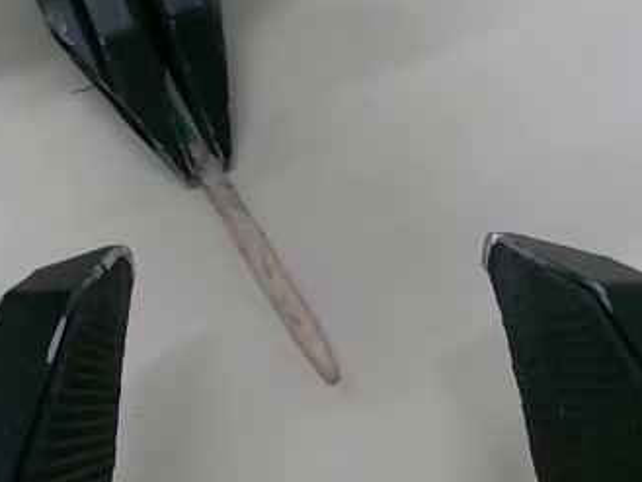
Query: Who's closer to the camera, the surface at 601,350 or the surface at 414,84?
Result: surface at 601,350
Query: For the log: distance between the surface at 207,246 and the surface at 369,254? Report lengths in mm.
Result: 30
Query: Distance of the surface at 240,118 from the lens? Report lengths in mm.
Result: 154
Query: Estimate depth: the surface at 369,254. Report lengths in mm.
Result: 143
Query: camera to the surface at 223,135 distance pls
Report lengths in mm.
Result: 145
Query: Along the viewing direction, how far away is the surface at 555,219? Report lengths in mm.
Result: 151
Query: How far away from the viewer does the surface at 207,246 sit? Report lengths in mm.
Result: 140
